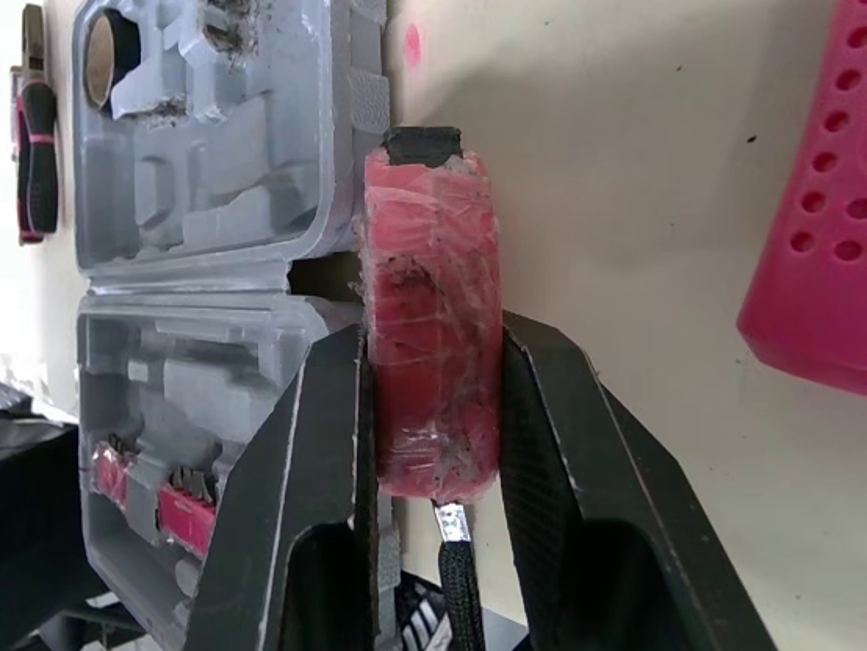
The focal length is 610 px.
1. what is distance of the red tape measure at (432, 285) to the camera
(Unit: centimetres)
7.8 cm
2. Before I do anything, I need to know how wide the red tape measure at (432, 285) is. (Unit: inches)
0.7 in
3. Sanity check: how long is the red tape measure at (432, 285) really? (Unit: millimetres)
45 mm
